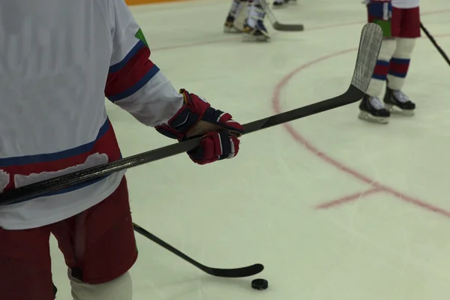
**Say whether the hockey stick at (200, 266) sits closer to the lens than the hockey glove at (205, 127) does. Return a boolean.**
False

**Which is nearest the camera out of the point at (280, 162) and the point at (219, 150)?**
The point at (219, 150).

**Distance of the point at (358, 117) from the lens? No need to be exact. Spell it out.**
Five hundred fifty-four centimetres.

